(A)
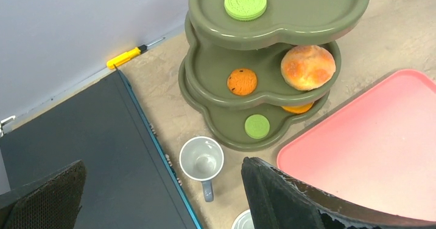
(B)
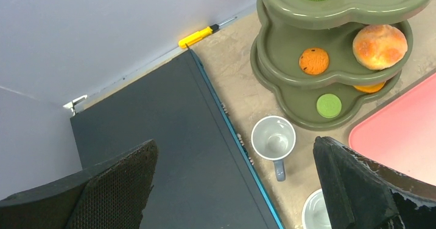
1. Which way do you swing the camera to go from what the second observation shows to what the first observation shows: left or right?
Right.
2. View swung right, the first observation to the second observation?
No.
